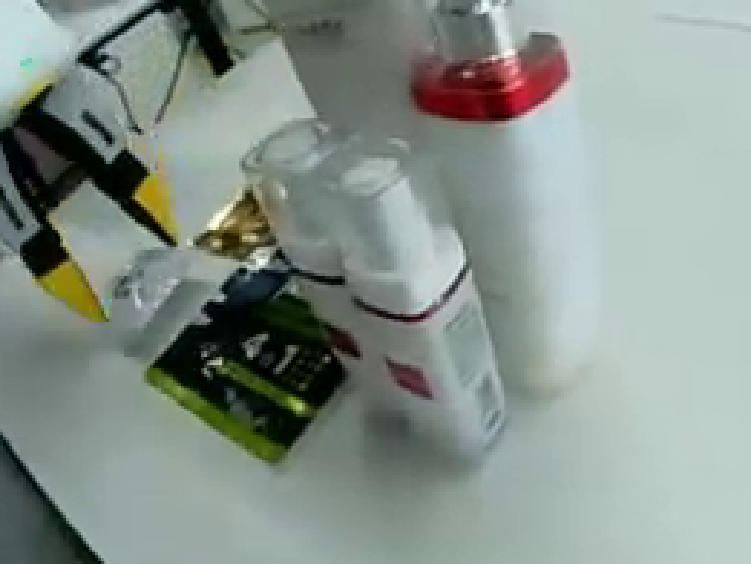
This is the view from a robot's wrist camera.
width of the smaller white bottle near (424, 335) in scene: 3 cm
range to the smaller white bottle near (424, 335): 16 cm
